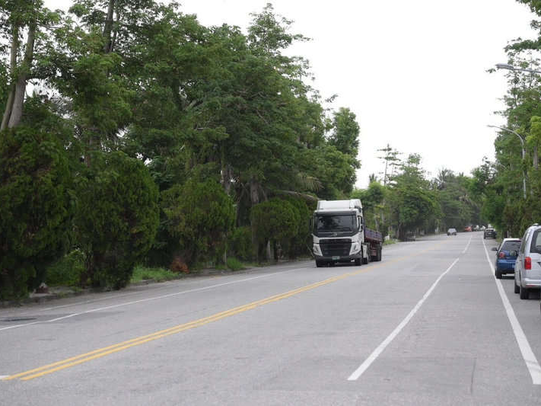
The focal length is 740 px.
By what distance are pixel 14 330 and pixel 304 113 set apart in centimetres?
3168

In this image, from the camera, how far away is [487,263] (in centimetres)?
4087

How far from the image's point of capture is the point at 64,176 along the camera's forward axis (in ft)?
68.1

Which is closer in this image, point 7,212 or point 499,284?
point 7,212

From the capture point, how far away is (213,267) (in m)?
38.8

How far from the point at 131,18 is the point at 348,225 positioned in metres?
17.4

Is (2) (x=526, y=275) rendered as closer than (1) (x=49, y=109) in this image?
Yes

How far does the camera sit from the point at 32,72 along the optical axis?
21.7 m

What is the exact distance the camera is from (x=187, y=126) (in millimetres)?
30152

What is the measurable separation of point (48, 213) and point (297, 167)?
92.2ft

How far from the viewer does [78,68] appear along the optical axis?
21.5m

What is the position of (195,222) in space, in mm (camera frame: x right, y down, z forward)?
(-3390, 890, 33277)

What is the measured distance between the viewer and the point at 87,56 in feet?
70.0

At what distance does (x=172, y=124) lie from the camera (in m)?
29.4

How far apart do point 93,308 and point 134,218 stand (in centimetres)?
767

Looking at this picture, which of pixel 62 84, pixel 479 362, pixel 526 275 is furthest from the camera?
pixel 62 84

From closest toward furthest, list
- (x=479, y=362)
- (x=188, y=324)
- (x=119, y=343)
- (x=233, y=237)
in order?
(x=479, y=362) < (x=119, y=343) < (x=188, y=324) < (x=233, y=237)

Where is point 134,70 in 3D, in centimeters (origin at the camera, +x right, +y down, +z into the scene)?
(-513, -499, 2790)

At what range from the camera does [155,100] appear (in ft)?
93.0

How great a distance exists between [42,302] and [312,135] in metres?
31.7

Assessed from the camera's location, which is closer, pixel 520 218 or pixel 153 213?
pixel 153 213

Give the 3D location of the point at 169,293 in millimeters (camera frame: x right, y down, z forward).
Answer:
(-3094, 2768, 22615)

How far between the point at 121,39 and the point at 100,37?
4945 millimetres
